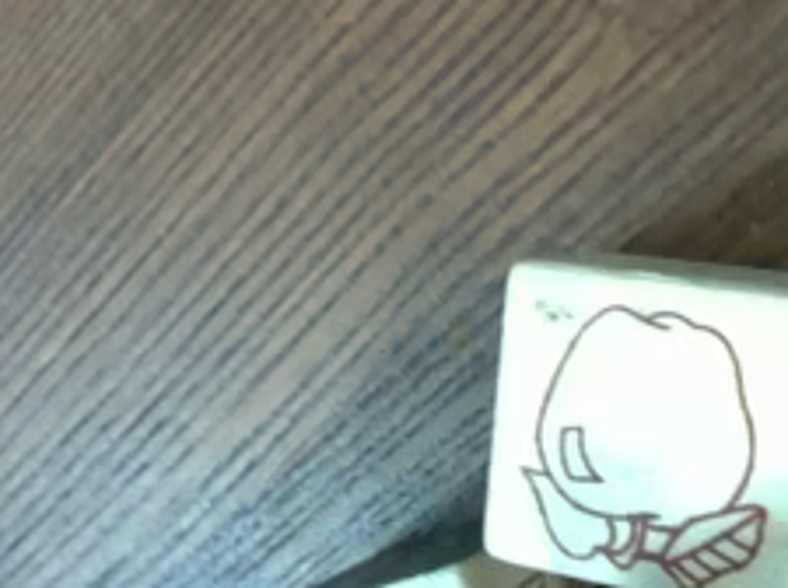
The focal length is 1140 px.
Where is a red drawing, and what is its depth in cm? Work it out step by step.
Pixel: (639, 481)
Endpoints: (624, 568), (695, 323)
Apparent size = sqrt((695 - 624)^2 + (568 - 323)^2) = 255 px
Physical size ≈ 2.4 cm
Depth = focal length * physical size / apparent size = 1140 * 2.4 / 255 = 10.7 cm
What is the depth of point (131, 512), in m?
0.163
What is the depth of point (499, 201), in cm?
13.9
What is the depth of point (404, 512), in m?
0.147
